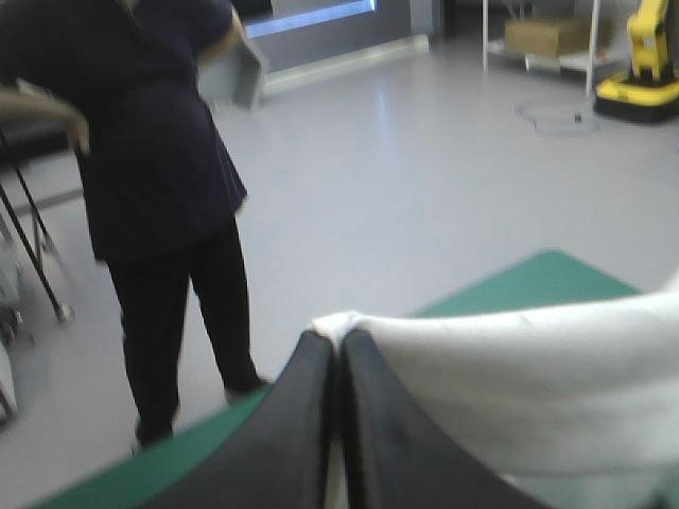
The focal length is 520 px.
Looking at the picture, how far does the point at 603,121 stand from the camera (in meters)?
3.48

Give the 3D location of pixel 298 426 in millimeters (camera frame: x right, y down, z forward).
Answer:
(-5, 29, 77)

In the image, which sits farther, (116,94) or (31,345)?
(31,345)

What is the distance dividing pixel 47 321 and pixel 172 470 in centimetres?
203.2

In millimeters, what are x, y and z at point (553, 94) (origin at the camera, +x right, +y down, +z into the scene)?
(1673, -1027, 4058)

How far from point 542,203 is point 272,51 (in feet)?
10.78

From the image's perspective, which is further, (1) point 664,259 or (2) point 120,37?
(1) point 664,259

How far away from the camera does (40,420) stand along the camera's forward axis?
193.5cm

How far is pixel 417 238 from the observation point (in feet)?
8.50

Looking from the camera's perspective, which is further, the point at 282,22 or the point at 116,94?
the point at 282,22

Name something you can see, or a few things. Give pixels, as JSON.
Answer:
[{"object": "T-shirt", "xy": [530, 371]}]

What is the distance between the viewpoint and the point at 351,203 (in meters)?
3.03

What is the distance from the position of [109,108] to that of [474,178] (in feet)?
7.73

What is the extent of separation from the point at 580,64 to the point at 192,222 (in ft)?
11.46

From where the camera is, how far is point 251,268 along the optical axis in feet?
8.45

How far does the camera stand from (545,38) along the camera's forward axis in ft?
13.11

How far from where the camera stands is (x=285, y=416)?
8.1 centimetres

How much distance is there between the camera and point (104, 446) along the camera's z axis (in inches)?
70.39
